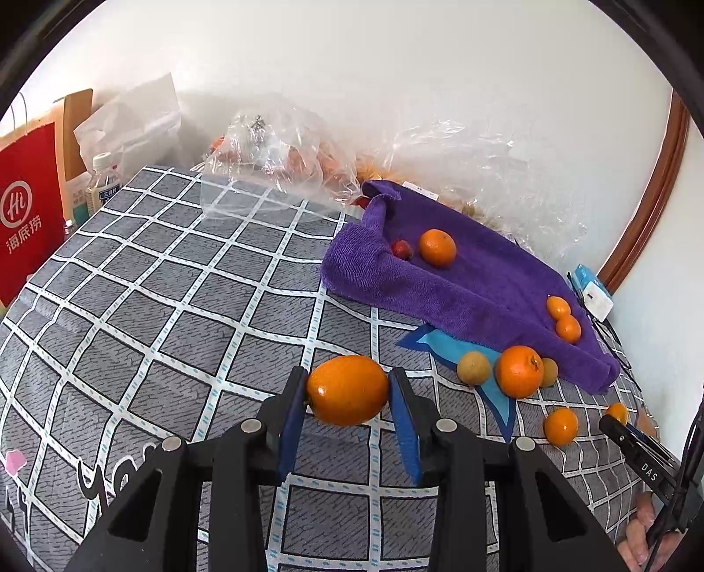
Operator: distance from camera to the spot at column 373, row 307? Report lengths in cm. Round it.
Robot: 20 cm
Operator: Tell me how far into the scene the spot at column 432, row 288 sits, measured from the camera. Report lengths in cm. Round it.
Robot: 19 cm
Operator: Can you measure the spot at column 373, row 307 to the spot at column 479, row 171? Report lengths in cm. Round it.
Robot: 37 cm
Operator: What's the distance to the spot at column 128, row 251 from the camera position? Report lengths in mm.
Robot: 156 mm
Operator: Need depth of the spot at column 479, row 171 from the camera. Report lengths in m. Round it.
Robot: 0.39 m
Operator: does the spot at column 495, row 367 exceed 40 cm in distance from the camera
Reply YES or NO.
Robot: NO
